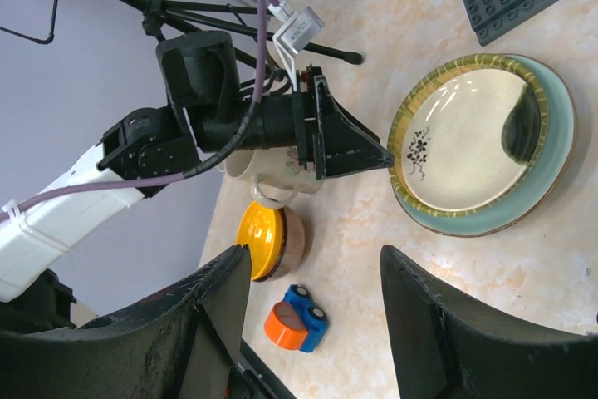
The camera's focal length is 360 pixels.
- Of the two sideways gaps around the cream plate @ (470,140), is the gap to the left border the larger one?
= yes
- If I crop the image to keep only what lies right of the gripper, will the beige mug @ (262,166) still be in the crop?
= no
